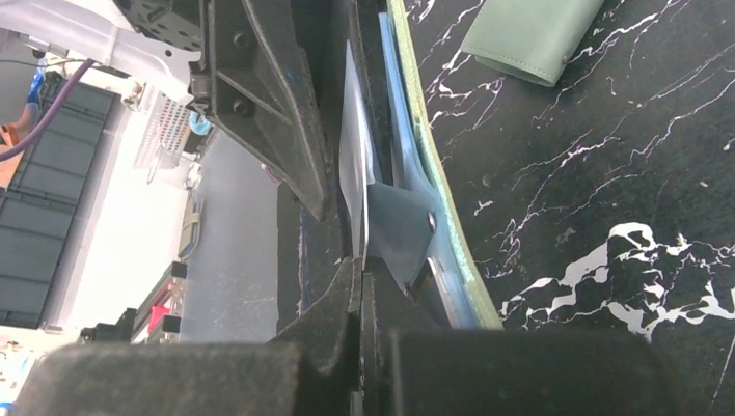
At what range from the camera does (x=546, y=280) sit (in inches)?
9.53

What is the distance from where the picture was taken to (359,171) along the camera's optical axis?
156 millimetres

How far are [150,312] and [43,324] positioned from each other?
4.612 ft

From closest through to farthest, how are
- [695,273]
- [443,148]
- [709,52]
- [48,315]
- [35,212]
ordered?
[695,273] < [709,52] < [443,148] < [48,315] < [35,212]

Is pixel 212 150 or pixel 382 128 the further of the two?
pixel 212 150

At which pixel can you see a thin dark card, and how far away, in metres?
[353, 150], 0.162 metres

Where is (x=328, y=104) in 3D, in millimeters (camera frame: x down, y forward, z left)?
(-42, 184, 16)

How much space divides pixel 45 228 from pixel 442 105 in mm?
2386

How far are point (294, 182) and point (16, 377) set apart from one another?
1.18 metres

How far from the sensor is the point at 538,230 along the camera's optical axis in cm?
25.5

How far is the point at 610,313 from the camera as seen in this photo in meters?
0.21

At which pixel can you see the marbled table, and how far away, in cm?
[656,161], 21.2 cm

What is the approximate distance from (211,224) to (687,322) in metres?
0.76

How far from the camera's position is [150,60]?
44.4cm

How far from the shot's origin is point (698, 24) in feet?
0.70

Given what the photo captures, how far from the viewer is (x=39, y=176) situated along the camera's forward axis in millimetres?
2226

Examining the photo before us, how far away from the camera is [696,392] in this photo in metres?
0.17

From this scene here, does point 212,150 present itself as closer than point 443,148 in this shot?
No

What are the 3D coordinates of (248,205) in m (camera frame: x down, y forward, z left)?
(-0.003, 0.673, 0.178)
